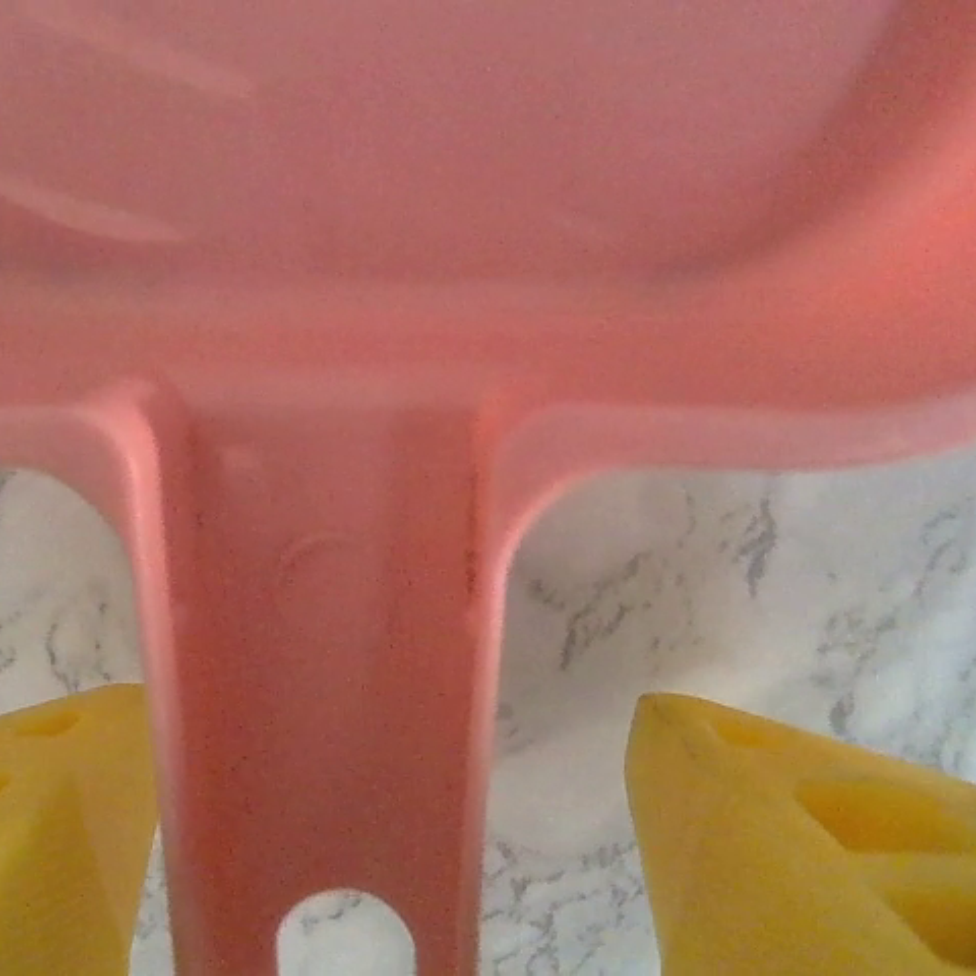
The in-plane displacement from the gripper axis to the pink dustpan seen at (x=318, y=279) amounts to 0.9 cm to the left and 5.1 cm up.
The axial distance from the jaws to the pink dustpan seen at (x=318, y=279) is 1.3 cm.
